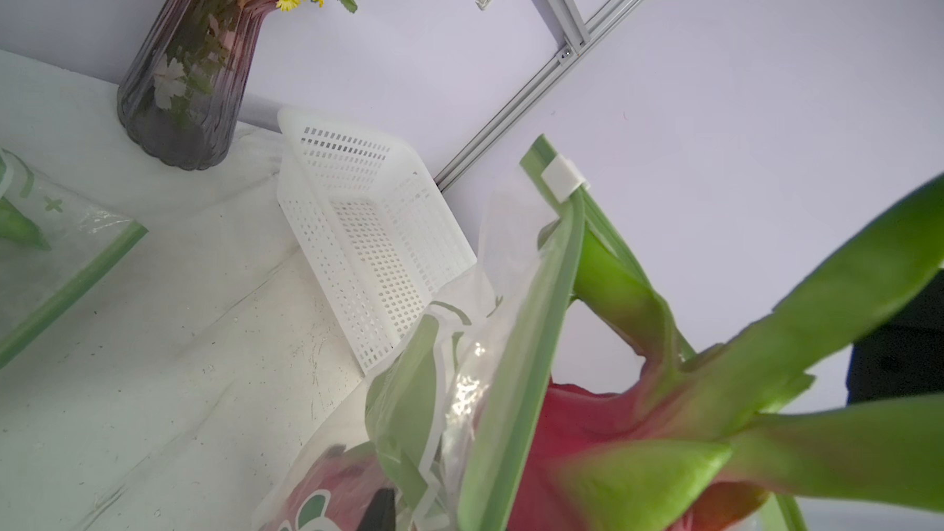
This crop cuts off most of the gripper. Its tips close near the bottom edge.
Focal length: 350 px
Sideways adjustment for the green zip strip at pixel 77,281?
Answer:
267 millimeters left or so.
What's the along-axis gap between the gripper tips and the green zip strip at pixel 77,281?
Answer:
About 179 millimeters, forward only.
